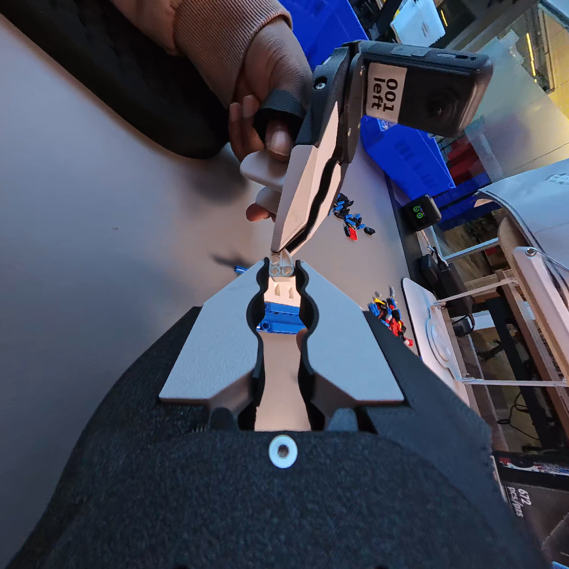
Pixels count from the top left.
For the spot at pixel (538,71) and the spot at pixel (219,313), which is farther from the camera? That's the spot at pixel (538,71).
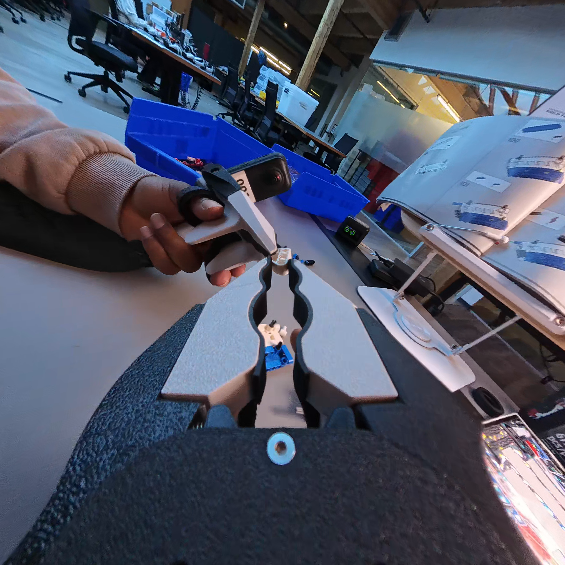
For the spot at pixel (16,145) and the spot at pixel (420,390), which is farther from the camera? That's the spot at pixel (16,145).
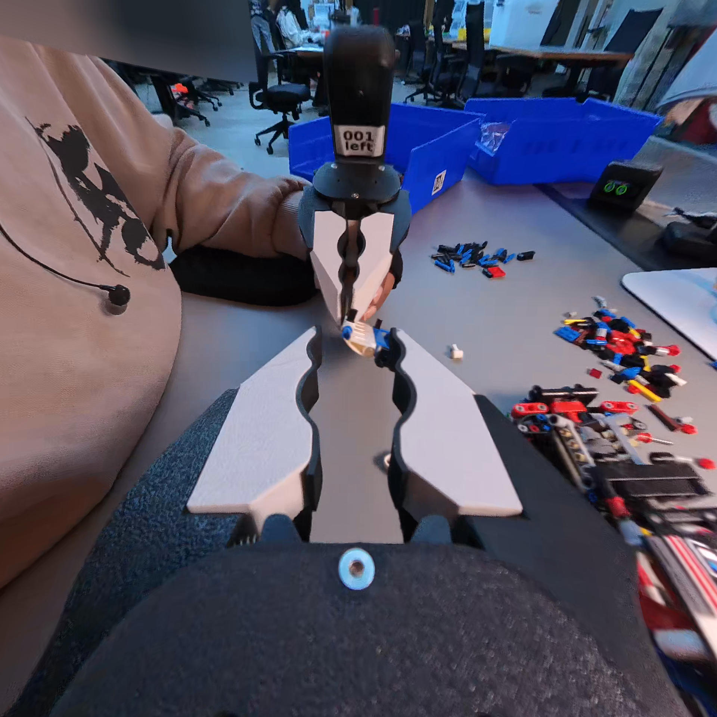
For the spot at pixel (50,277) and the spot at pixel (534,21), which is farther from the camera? That's the spot at pixel (534,21).
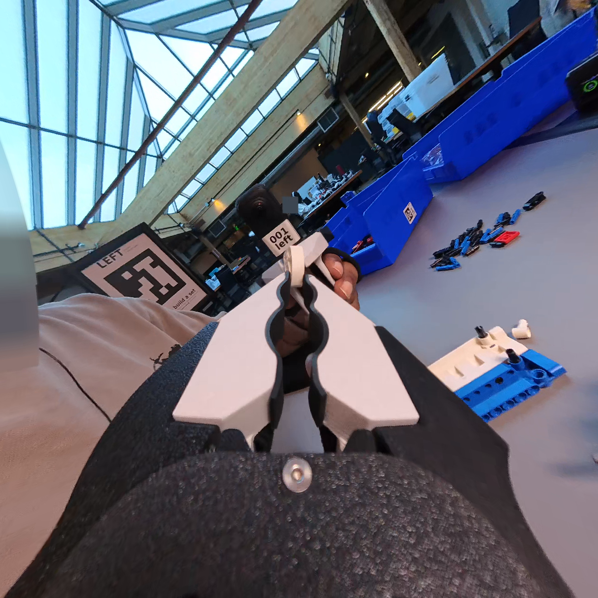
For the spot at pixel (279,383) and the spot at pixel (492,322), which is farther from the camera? That's the spot at pixel (492,322).
